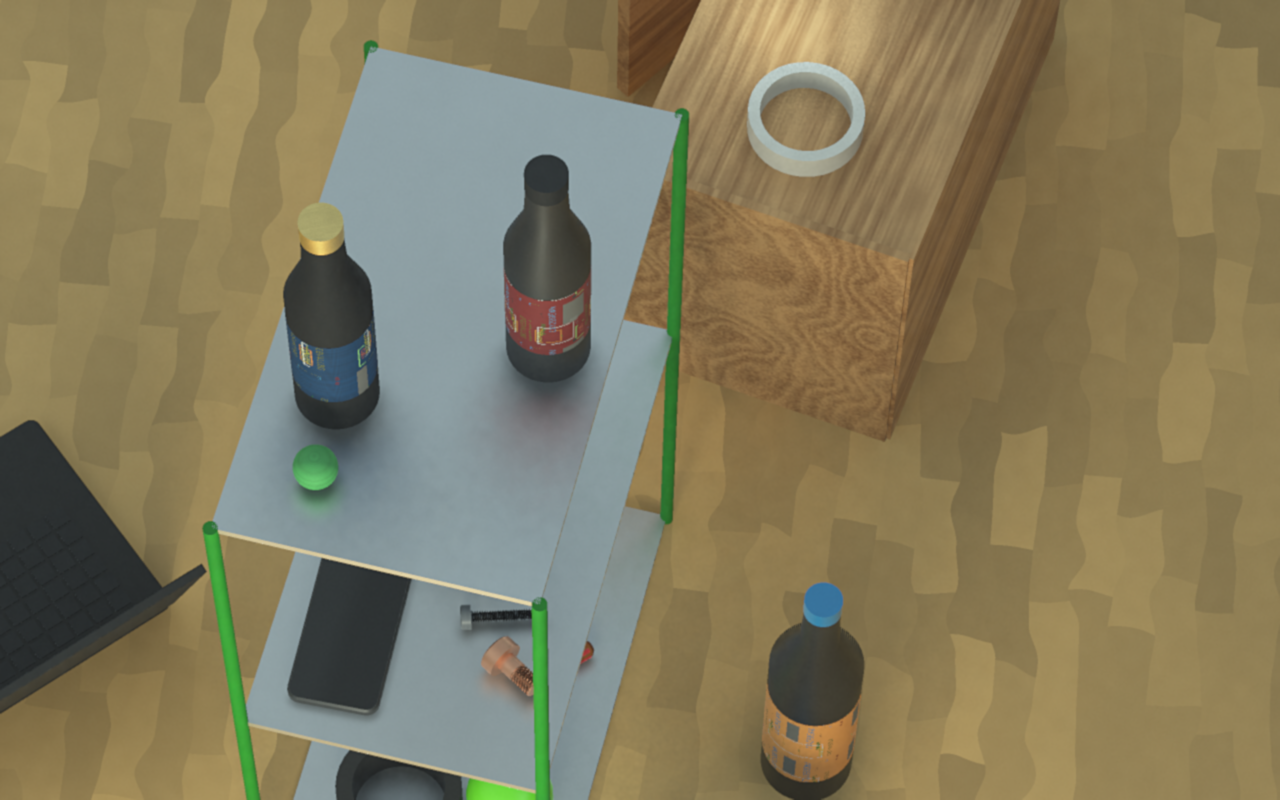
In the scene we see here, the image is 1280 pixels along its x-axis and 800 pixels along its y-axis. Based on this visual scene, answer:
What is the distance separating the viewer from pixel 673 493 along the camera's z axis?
3746mm

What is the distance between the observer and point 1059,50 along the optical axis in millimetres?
4025

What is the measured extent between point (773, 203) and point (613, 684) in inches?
17.12

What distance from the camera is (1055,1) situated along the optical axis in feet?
12.930

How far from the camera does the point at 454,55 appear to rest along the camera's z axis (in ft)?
13.172

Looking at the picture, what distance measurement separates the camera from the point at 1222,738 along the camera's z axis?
12.139 ft

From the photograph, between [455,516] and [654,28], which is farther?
[654,28]

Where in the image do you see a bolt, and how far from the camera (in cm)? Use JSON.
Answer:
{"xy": [508, 663], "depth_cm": 334.1}

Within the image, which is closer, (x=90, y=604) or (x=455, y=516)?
(x=455, y=516)

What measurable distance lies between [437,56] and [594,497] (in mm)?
711

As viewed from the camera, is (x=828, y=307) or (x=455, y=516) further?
(x=828, y=307)

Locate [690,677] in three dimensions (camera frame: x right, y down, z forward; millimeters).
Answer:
(42, 232, 3721)

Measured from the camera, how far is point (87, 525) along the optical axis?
12.365 feet

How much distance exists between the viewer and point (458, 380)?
10.232 feet

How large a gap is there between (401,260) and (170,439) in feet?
2.332

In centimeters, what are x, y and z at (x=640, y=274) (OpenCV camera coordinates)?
(0.0, -10.6, 374.2)

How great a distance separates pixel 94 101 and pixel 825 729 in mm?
940

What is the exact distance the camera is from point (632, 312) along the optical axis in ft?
12.476
